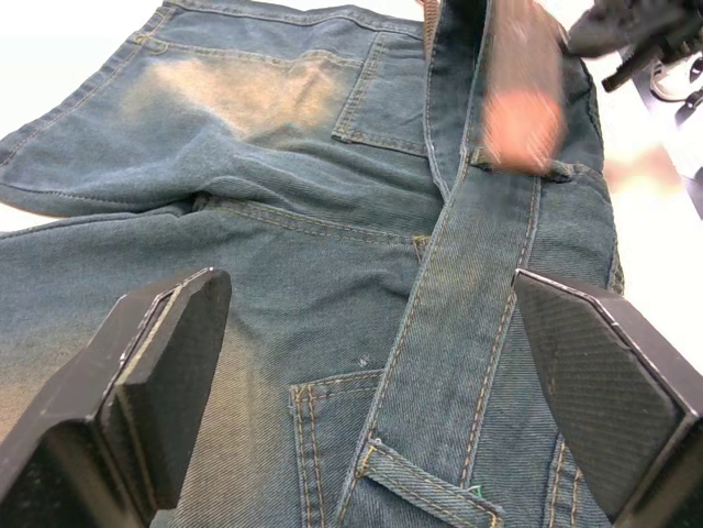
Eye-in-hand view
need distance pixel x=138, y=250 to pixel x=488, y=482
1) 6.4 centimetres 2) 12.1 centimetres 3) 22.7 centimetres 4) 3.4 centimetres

3

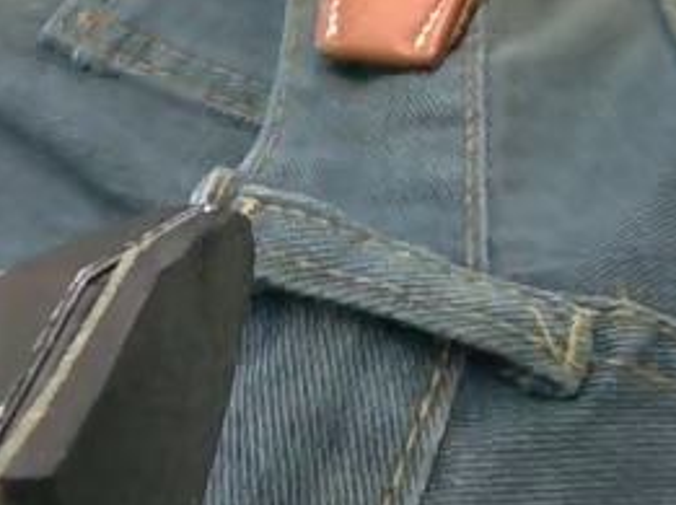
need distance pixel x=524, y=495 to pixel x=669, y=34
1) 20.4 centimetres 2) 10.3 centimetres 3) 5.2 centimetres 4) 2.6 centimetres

2

